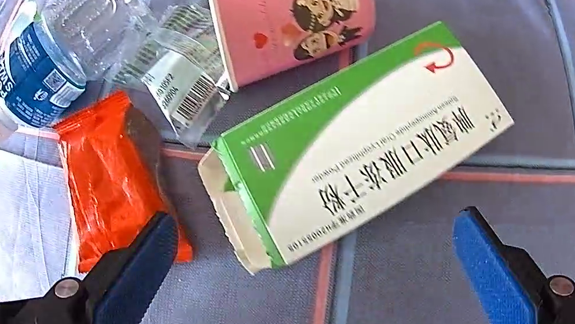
Which way do you tap the orange wrapper seen at column 112, row 172, right or left in this view, to open the gap between it and the cup seen at column 289, row 21?
Answer: left
If this image were projected onto a thin screen and watched from in front of the screen, would the cup seen at column 289, row 21 appear to the right or left of the bottle seen at column 54, row 56?
Answer: right
Scanning the photo from top to bottom, do you reach the cup seen at column 289, row 21 after the orange wrapper seen at column 112, row 172?
Answer: no
When handing tools across in bottom-to-top image order, which of the cup seen at column 289, row 21 or the orange wrapper seen at column 112, row 172 passes over last?
Answer: the cup
After mirroring the image top-to-bottom, is the orange wrapper seen at column 112, row 172 on the left or right side?
Answer: left
